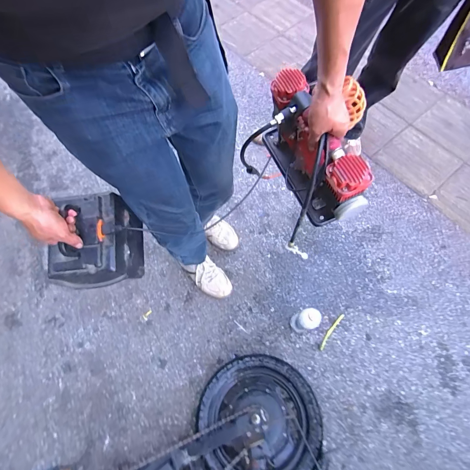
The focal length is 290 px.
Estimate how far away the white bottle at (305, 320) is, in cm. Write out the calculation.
Opposite edges: (290, 320), (321, 320)
Physical span ≈ 10.3 cm
Apparent span = 321 - 290 = 31 px
Distance from the camera = focal length × physical span / apparent span = 290 × 10.3 / 31 = 96.4 cm
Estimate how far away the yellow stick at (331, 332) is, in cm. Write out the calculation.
Opposite edges: (342, 313), (319, 349)
Physical span ≈ 15.0 cm
Apparent span = √((342 - 319)² + (349 - 313)²) = 43 px
Distance from the camera = focal length × physical span / apparent span = 290 × 15.0 / 43 = 101.2 cm
